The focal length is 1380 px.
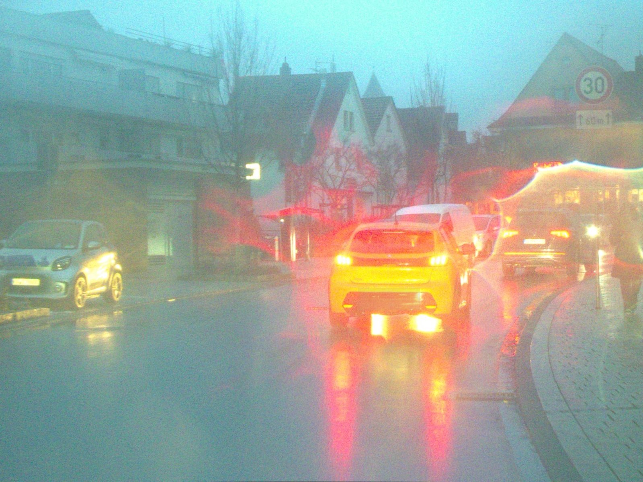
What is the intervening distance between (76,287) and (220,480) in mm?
15616

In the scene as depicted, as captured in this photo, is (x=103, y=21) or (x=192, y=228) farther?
(x=103, y=21)

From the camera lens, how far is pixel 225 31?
34.2 meters

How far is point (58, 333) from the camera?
75.6ft

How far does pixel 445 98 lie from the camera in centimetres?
4699

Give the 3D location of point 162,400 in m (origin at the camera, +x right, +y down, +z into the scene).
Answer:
(-1.32, 1.32, 11.46)

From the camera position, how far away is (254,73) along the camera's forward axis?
113ft

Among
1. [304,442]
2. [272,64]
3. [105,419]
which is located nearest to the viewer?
[304,442]

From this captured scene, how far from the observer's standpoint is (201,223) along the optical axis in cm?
3899

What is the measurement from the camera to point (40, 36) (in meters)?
58.2

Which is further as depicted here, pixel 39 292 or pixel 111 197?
pixel 111 197

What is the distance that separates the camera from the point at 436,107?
154 ft

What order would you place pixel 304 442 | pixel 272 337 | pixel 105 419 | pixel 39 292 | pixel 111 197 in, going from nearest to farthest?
pixel 304 442
pixel 105 419
pixel 272 337
pixel 39 292
pixel 111 197

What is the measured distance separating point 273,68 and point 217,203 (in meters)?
6.67

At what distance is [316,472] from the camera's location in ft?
27.3

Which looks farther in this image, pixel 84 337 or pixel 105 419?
pixel 84 337

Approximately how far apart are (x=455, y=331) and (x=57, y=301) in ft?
28.0

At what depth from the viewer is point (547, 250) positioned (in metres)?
32.6

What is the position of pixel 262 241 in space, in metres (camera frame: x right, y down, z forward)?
(-1.65, 0.02, 38.69)

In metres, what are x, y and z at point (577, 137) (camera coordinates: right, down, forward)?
(3.90, -1.57, 21.01)

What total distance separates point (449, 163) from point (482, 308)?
99.0 feet

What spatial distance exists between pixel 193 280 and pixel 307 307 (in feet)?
52.5

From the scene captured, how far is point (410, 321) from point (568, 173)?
502 cm
